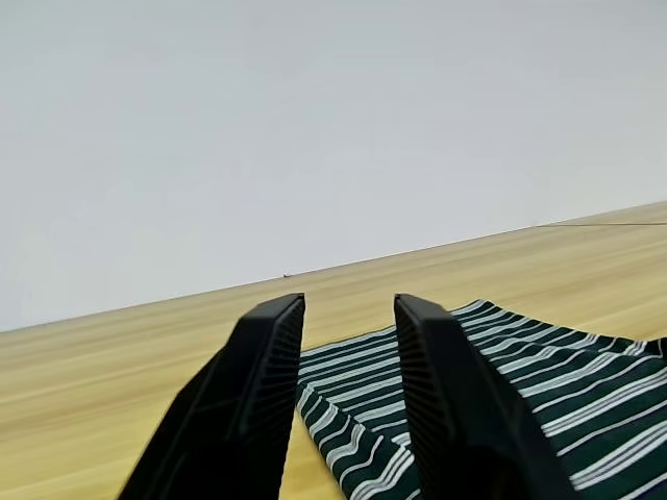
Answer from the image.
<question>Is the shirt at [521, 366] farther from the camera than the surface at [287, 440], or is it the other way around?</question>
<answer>The shirt at [521, 366] sits farther back.</answer>
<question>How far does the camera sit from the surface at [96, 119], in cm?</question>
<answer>The depth is 57.9 centimeters.</answer>
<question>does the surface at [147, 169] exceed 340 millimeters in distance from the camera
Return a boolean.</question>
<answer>true</answer>
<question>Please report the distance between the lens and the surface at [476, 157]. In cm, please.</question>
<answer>The depth is 71.9 centimeters.</answer>
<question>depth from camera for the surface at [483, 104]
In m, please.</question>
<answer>Its depth is about 0.690 meters.</answer>
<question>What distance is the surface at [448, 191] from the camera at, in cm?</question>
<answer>Close to 72.7 centimeters.</answer>
